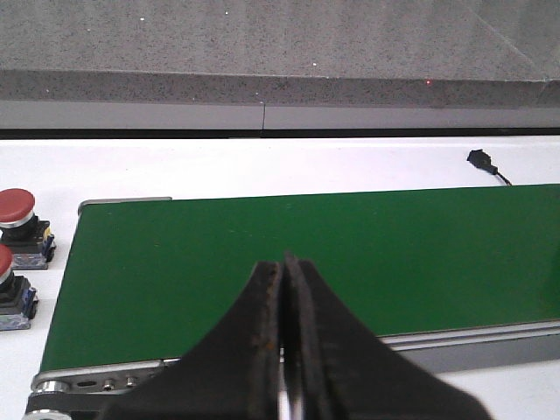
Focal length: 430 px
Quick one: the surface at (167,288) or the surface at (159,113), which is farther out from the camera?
The surface at (159,113)
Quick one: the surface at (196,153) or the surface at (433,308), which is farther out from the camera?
The surface at (196,153)
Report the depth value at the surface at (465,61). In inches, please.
23.3 inches
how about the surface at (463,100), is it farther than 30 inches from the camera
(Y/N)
N
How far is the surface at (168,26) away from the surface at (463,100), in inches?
16.2 inches
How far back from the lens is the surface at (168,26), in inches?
23.3 inches
